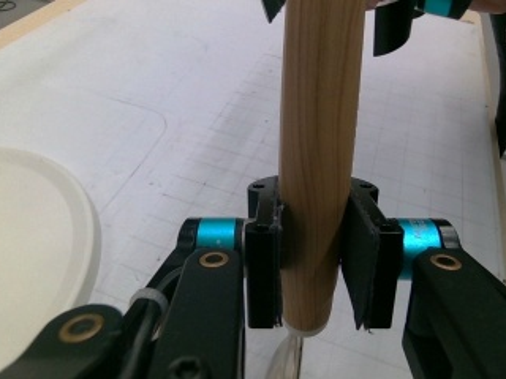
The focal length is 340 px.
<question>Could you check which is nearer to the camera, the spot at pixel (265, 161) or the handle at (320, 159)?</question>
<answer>the handle at (320, 159)</answer>
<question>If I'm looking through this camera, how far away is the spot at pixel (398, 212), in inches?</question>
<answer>9.7 in</answer>
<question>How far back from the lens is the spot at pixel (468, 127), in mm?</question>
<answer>308 mm</answer>
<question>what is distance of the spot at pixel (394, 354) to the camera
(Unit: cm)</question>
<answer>18.5 cm</answer>
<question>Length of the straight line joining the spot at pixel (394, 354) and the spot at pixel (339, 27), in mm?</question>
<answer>181 mm</answer>
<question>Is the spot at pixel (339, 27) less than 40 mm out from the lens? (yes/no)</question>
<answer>no</answer>
